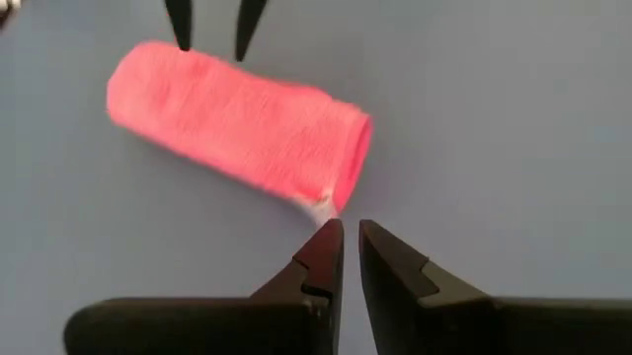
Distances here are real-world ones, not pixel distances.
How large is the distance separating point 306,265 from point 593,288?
184mm

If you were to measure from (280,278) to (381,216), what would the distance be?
140 millimetres

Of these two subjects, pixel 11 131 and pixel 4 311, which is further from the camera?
pixel 11 131

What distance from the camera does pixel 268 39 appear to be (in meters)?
0.271

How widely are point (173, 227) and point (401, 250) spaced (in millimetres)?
168

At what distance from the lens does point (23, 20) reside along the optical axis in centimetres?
31.0

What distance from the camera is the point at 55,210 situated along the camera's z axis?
0.702 ft

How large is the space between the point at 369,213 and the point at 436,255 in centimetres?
4.5

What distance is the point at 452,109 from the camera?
0.228 meters

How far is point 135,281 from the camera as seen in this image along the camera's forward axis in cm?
18.9

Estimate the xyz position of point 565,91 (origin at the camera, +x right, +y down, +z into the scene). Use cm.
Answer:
(17.9, -6.4, 22.9)

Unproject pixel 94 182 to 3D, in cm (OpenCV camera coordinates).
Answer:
(-15.7, 0.3, 22.2)

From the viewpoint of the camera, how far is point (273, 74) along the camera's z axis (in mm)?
254

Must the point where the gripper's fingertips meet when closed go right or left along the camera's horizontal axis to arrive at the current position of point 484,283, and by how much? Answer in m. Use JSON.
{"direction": "right", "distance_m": 0.081}

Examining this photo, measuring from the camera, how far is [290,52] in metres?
0.264

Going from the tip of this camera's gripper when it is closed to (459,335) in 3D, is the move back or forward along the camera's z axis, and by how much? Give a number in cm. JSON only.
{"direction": "back", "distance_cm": 6.4}

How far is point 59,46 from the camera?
291 millimetres

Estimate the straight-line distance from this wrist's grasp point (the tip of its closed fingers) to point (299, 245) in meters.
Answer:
0.088

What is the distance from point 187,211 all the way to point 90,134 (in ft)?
0.361

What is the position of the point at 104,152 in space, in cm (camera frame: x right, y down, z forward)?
(-15.7, -2.0, 23.3)

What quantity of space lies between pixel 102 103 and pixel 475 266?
29.6 centimetres

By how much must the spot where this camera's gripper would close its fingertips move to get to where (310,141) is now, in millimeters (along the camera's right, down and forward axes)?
(-14, -39, 67)

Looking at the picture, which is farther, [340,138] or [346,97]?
[346,97]

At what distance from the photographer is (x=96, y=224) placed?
20.8 cm
